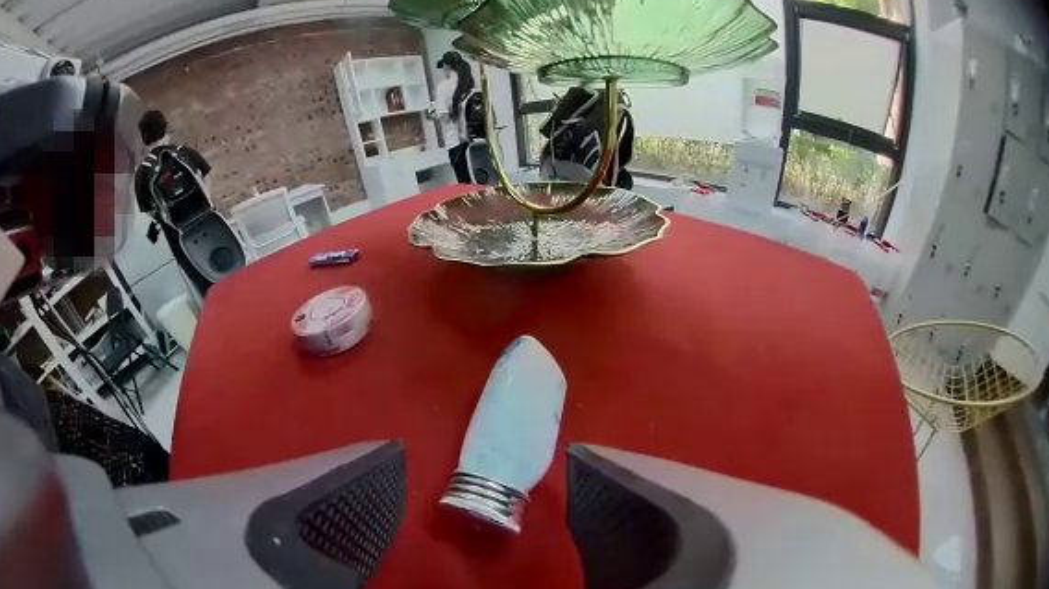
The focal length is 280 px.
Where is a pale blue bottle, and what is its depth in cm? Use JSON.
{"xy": [514, 403], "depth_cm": 11.3}
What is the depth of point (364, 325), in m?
0.22
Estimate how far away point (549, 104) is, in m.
2.56
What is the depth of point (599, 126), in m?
0.67
